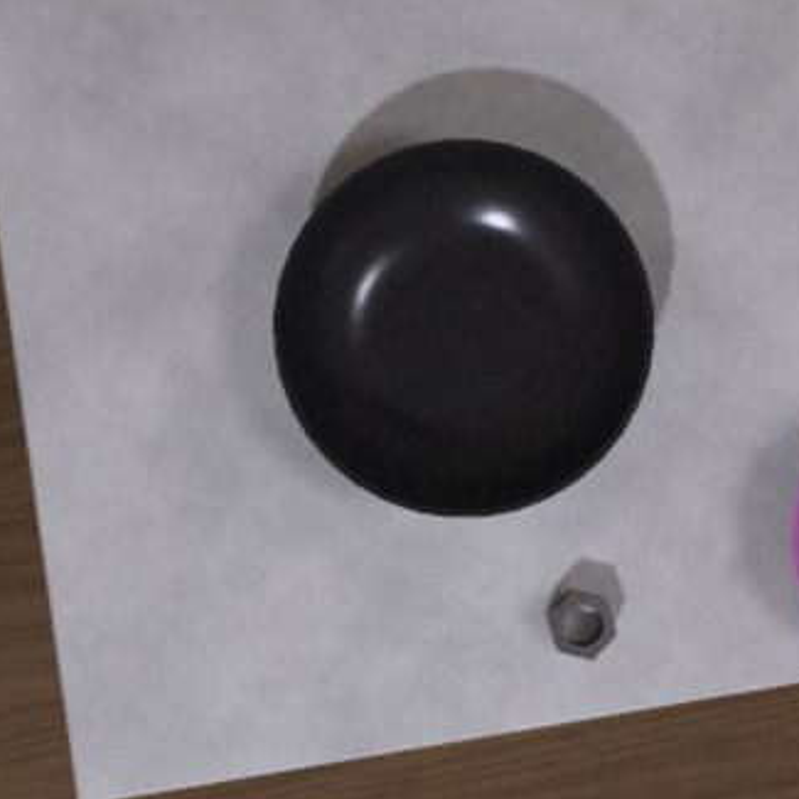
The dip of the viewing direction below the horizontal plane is 87°.
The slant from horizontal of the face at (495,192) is 42°.
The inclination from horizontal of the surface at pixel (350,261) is 37°.
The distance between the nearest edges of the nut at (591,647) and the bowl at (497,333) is 46 millimeters.
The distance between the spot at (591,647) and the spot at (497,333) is 137 millimeters.
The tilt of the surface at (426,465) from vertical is 50°.
